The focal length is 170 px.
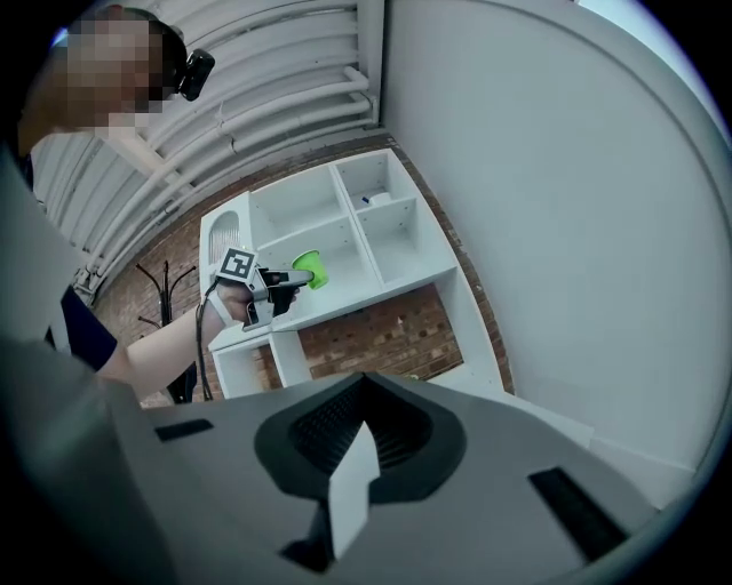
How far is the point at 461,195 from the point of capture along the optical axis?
0.818 m

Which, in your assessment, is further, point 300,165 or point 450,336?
point 300,165

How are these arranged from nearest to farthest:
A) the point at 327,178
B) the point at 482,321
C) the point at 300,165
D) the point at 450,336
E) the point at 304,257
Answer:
the point at 304,257, the point at 482,321, the point at 327,178, the point at 450,336, the point at 300,165

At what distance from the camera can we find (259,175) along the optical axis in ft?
3.606

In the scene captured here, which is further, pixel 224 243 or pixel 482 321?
pixel 224 243

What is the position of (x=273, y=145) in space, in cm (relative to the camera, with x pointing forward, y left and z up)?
(95.5, 68.0, 105.2)

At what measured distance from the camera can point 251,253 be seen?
0.283 metres

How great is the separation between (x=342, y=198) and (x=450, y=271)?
51.8 centimetres

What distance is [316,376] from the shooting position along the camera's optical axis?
813 millimetres

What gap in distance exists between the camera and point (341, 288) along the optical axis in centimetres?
81.6

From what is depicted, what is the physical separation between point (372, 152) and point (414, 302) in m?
0.785

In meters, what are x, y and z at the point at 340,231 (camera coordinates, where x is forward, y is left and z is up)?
(0.710, 0.114, 0.247)

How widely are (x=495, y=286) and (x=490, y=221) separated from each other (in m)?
0.352

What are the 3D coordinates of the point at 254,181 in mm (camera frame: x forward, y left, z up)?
(1089, 886, 853)

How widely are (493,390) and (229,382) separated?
3.405ft

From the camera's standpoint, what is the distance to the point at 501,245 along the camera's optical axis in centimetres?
68.8

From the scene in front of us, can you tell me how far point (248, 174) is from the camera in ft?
3.664

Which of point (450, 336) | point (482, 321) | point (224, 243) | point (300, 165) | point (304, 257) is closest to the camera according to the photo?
point (304, 257)

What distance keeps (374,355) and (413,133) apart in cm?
142.6

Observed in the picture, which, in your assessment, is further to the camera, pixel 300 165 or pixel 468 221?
pixel 300 165

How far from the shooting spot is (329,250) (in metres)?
0.845

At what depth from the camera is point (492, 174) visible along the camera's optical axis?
0.567m

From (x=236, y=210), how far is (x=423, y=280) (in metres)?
0.867
